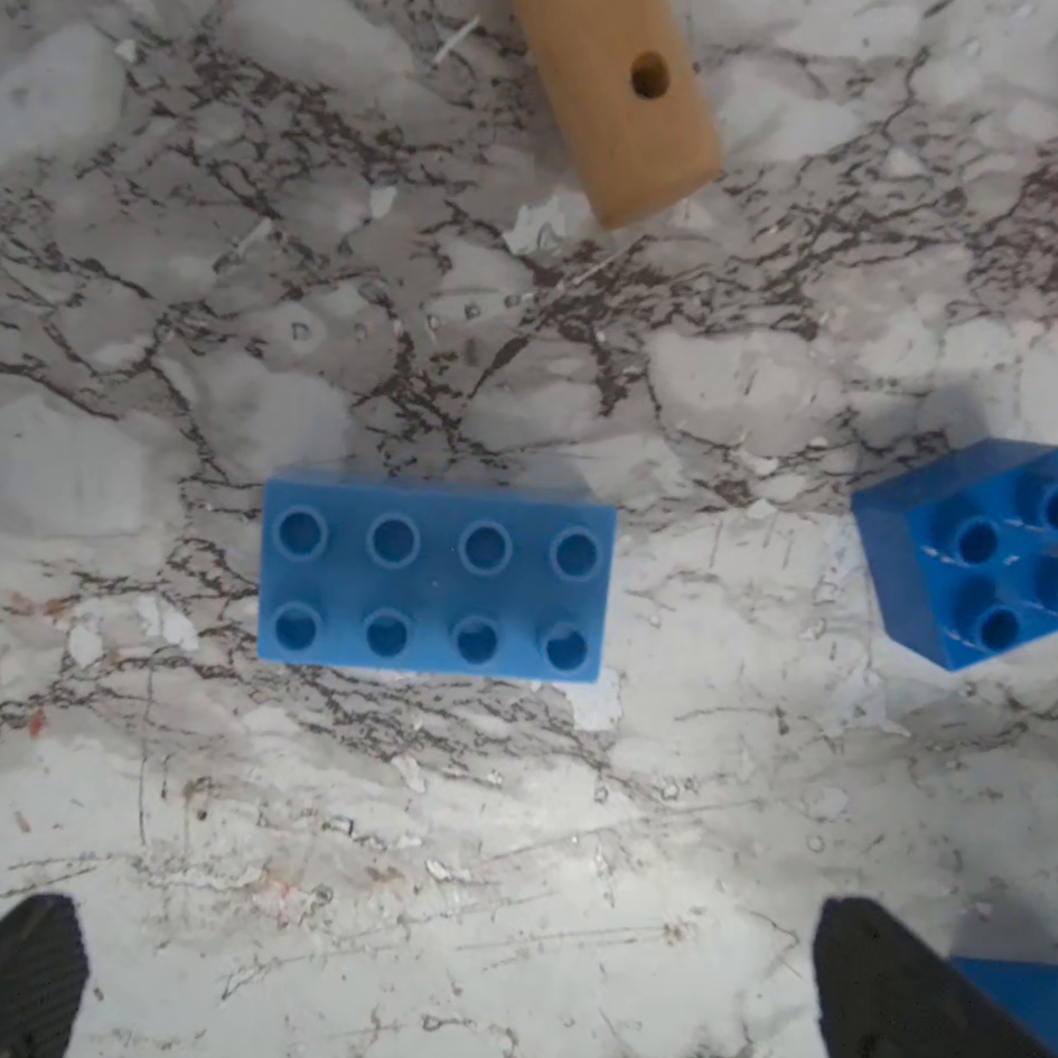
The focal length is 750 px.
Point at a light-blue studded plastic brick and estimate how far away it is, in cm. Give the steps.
Position in the image: (417, 579)
Endpoints: (261, 566), (608, 591)
Size in pixels = sqrt((608 - 261)^2 + (591 - 566)^2) = 348 px
Actual size ≈ 6.3 cm
Distance from the camera = focal length * actual size / size in pixels = 750 * 6.3 / 348 = 13.6 cm
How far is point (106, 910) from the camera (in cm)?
16.8
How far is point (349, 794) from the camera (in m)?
0.165
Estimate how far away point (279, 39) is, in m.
0.142
